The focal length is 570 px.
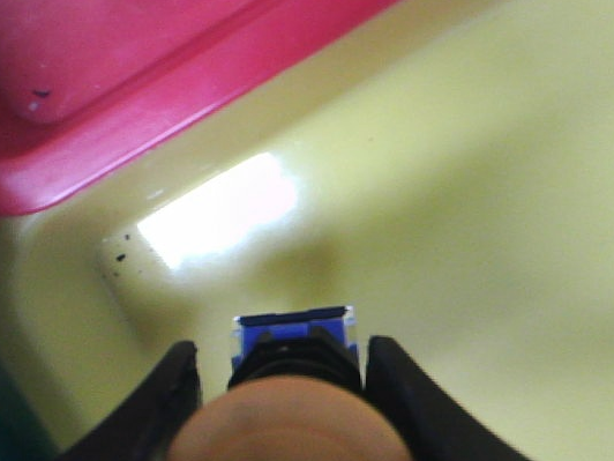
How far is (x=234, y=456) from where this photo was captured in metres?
0.077

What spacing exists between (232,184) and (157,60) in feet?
0.137

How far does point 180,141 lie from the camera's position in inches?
5.63

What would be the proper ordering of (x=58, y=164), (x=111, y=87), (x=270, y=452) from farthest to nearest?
1. (x=111, y=87)
2. (x=58, y=164)
3. (x=270, y=452)

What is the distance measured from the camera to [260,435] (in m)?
0.078

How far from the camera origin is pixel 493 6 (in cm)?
16.1

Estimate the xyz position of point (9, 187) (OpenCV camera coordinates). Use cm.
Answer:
(-7.4, -1.1, 14.0)

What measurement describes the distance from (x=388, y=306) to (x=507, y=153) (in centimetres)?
5.7

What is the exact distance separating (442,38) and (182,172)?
8.2 centimetres

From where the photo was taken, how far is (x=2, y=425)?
0.116 meters

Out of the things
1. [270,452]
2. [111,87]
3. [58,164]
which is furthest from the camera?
[111,87]

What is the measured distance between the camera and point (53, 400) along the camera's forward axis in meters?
0.137

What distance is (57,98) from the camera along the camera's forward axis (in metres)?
0.167

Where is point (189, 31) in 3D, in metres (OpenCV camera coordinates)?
(-0.034, -0.057, 0.164)

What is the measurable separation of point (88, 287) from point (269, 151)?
0.221ft

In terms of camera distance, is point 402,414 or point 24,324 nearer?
point 402,414

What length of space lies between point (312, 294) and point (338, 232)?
2.1cm

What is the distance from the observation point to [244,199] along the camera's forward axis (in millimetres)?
171

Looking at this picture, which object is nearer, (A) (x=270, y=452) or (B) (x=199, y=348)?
(A) (x=270, y=452)

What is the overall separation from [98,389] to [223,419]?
8.9 cm

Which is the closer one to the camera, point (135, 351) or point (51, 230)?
point (51, 230)

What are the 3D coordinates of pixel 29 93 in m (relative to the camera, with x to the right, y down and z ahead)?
(-0.083, -0.041, 0.167)

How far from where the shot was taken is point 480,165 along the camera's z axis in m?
0.168
